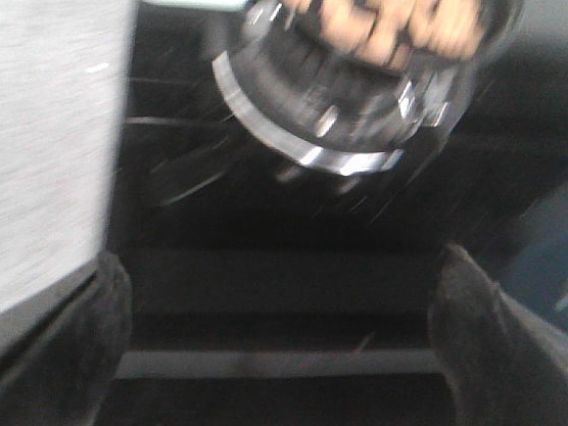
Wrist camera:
Operator: Would you say pixel (13, 9) sits under 0.25 m away from the camera?
Robot: No
Operator: how far is it pixel (13, 9) to pixel (513, 173)
Use metres. Tell me briefly.
Robot: Pixel (13, 9) and pixel (513, 173) are 0.357 m apart.
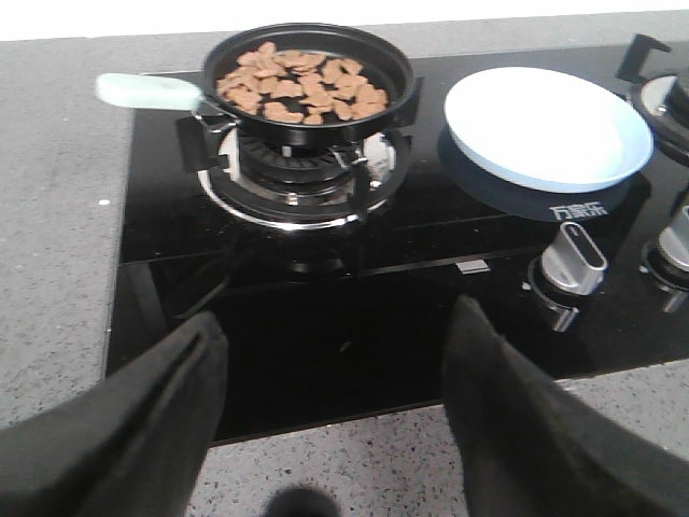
Operator: Would you say pixel (505, 166) sits under 0.8 m away from the camera?
Robot: Yes
Operator: how far is it pixel (19, 60) to pixel (559, 291)
Use metres. Tell me briefly.
Robot: Pixel (19, 60) and pixel (559, 291) are 0.593 m apart.
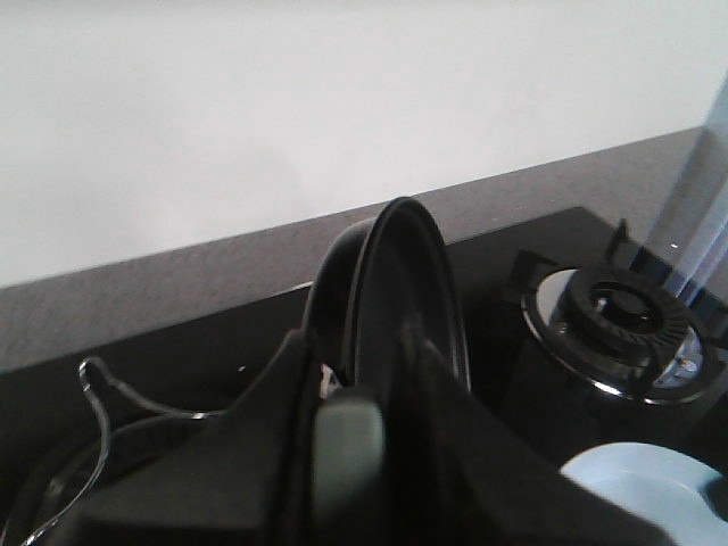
Operator: Would you say pixel (529, 482) sits under 0.042 m away from the camera?
Robot: No
Operator: how far is it pixel (316, 495) to pixel (215, 364)
Use metres. Tell me briefly.
Robot: Pixel (316, 495) and pixel (215, 364) are 0.390 m apart.
